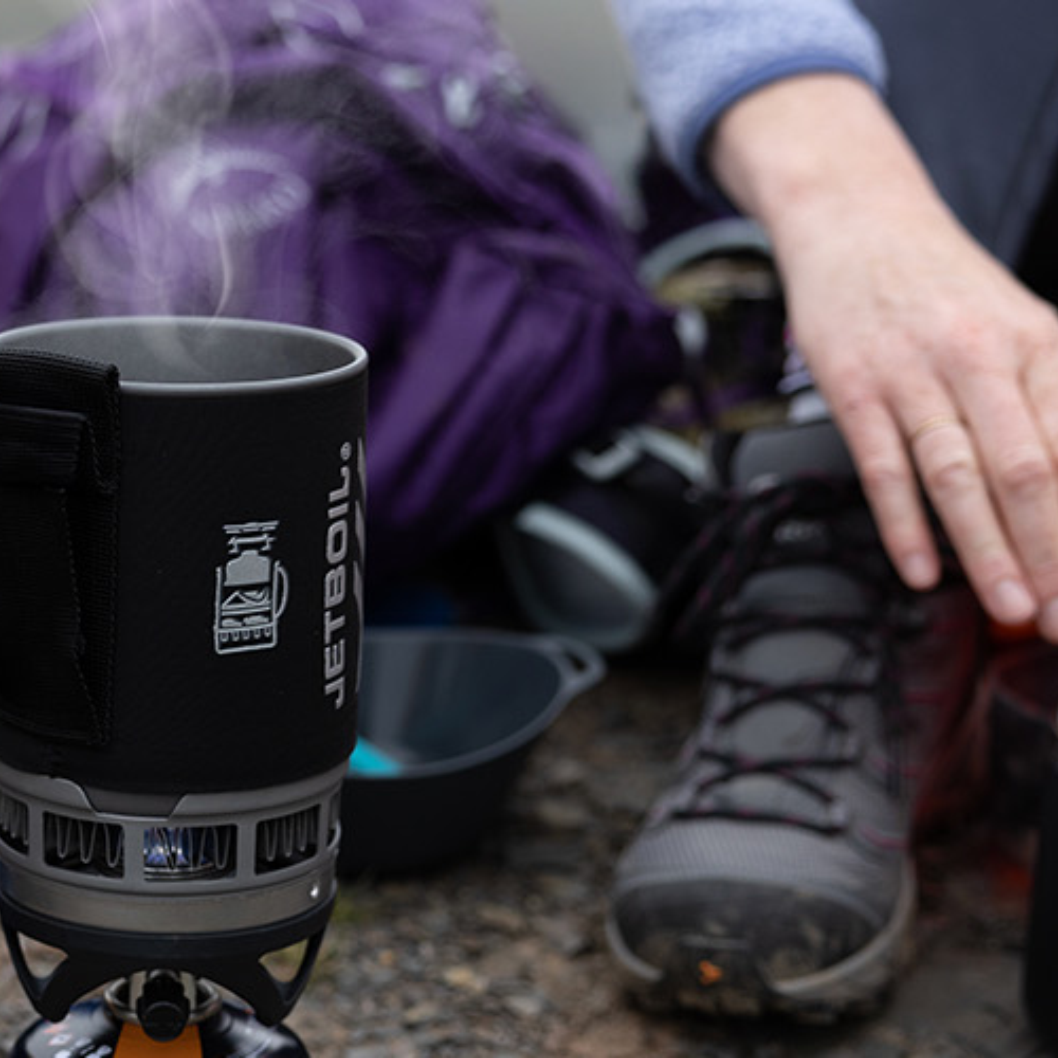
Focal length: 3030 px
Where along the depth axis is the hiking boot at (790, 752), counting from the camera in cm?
That's 100.0cm.
